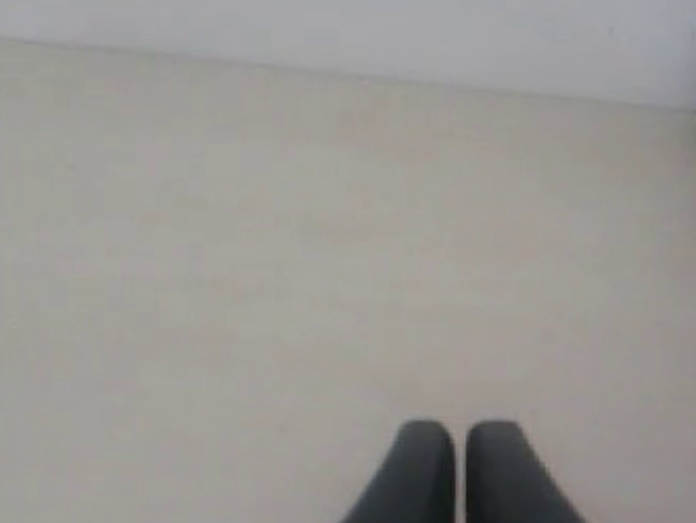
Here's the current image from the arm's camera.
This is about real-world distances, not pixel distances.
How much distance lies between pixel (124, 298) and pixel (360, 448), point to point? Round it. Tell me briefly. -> About 0.15 m, straight-line.
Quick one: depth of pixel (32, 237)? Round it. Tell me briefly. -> Estimated at 0.53 m.
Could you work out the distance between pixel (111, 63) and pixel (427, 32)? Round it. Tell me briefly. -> approx 0.21 m
